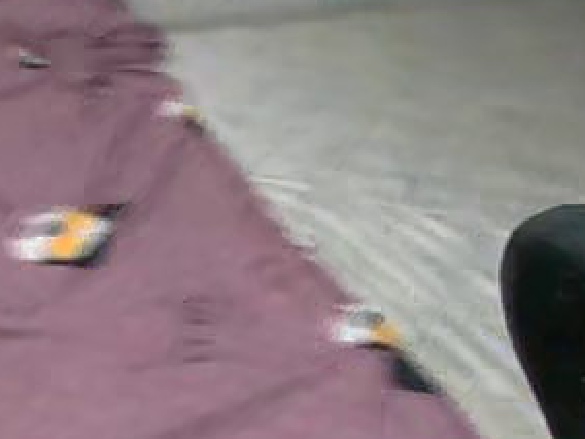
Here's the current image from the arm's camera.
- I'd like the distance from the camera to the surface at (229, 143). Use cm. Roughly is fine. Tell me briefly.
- From the lens, the surface at (229, 143) is about 106 centimeters away.
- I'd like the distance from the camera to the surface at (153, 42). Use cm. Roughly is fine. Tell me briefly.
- From the lens, the surface at (153, 42) is about 128 centimeters away.
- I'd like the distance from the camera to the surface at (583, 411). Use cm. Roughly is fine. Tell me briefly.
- From the lens, the surface at (583, 411) is about 9 centimeters away.
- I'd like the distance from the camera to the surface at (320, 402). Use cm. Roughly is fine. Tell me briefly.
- From the lens, the surface at (320, 402) is about 63 centimeters away.
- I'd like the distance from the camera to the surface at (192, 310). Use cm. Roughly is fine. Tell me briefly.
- From the lens, the surface at (192, 310) is about 72 centimeters away.
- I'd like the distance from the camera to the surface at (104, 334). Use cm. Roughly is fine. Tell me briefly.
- From the lens, the surface at (104, 334) is about 69 centimeters away.
